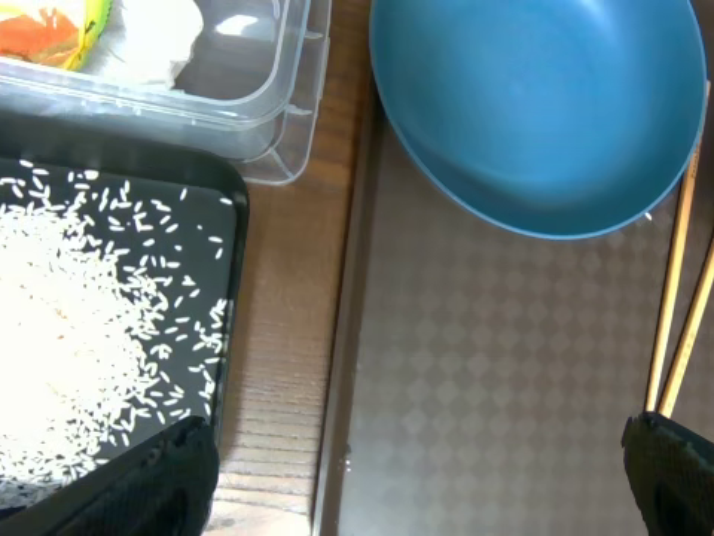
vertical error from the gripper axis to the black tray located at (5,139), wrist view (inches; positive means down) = -1.1
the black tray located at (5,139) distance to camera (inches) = 9.0
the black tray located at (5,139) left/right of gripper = left
